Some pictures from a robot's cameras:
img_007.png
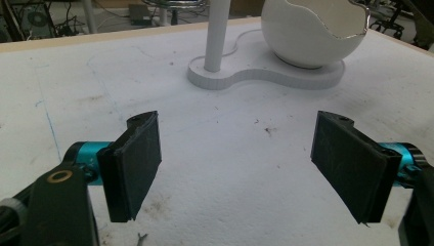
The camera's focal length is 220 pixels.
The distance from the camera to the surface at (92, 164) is 75 mm.
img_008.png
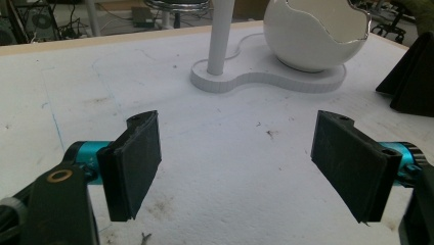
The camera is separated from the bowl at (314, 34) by 255 mm.
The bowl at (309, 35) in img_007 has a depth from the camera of 257 mm.
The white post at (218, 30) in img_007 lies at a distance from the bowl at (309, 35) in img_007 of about 107 mm.
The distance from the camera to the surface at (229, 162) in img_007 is 188 mm.
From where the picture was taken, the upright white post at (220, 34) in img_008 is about 245 mm away.
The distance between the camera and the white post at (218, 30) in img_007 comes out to 241 mm.
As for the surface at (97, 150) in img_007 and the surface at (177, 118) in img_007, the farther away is the surface at (177, 118) in img_007.
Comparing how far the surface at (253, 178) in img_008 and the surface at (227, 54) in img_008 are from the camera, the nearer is the surface at (253, 178) in img_008.
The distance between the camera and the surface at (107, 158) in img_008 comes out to 70 mm.
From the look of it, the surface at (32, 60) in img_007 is 257 mm from the camera.
